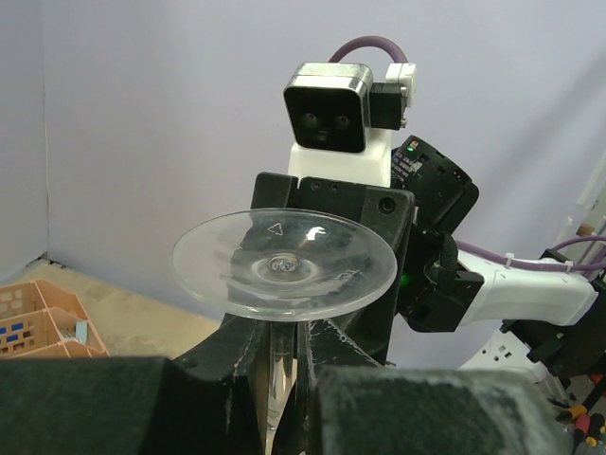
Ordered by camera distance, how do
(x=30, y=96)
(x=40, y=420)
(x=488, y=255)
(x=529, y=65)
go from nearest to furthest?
(x=40, y=420) → (x=488, y=255) → (x=529, y=65) → (x=30, y=96)

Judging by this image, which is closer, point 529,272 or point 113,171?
point 529,272

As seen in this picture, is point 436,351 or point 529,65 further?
point 436,351

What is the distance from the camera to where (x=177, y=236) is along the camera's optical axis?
0.77 metres

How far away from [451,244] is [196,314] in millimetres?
645

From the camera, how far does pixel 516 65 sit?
59.0 centimetres

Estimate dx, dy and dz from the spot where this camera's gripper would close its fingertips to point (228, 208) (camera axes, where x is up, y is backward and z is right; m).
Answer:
(0.070, -0.581, -0.148)

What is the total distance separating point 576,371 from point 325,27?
0.59m

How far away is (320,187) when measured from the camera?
192 mm

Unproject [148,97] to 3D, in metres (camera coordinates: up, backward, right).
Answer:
(0.244, -0.669, -0.292)

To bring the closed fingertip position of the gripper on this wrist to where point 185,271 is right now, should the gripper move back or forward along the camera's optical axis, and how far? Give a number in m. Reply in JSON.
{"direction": "back", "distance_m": 0.045}

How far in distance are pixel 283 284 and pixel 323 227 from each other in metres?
0.04

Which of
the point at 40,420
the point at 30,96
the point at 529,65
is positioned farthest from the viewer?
the point at 30,96

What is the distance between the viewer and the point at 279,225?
5.47 inches

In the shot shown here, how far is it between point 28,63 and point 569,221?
102.0cm

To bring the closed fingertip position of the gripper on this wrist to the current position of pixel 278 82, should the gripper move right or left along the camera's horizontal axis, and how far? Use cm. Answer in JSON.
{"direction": "left", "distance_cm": 4.2}

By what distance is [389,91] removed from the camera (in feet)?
0.59

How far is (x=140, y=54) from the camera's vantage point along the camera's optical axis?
64.2 centimetres

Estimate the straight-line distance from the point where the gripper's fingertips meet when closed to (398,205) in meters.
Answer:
0.07

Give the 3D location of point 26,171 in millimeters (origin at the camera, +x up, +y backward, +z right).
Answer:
(118, -719, -555)

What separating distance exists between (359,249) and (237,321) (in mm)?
52

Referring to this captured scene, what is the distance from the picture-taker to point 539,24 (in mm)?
567

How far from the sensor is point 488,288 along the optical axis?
0.32 meters

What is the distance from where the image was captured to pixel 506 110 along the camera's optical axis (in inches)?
24.26

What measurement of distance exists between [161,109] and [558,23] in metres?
0.67

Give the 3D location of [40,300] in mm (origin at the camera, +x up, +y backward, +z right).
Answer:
(-117, -611, -449)
